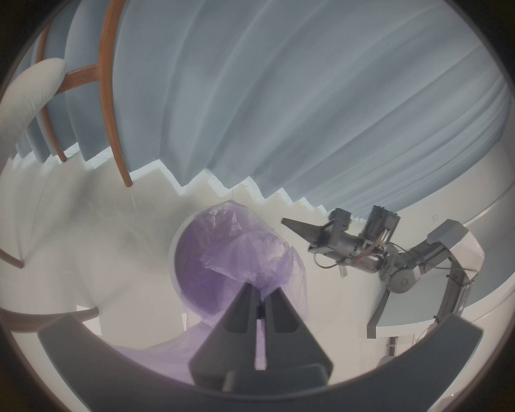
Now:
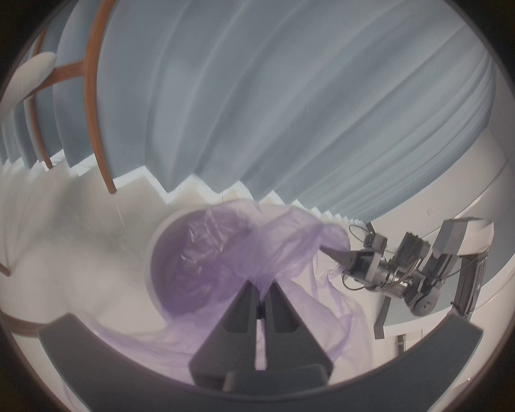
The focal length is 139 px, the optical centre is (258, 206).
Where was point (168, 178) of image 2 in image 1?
[182, 173]
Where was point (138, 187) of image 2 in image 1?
[153, 179]
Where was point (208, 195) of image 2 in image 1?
[219, 189]
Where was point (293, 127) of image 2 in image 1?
[304, 130]
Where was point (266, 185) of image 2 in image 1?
[275, 182]
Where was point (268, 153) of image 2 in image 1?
[279, 153]
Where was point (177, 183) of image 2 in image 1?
[190, 178]
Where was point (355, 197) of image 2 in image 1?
[361, 198]
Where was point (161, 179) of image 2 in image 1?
[175, 173]
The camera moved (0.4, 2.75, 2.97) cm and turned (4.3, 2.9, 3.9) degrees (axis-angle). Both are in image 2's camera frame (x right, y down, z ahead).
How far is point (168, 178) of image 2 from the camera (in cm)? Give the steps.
Match in image 1: (182, 173)
Lens distortion: too large to triangulate
Depth by eye: about 40.3 cm
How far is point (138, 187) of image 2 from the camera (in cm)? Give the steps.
Match in image 1: (153, 179)
Lens distortion: too large to triangulate
Depth by eye: about 38.9 cm
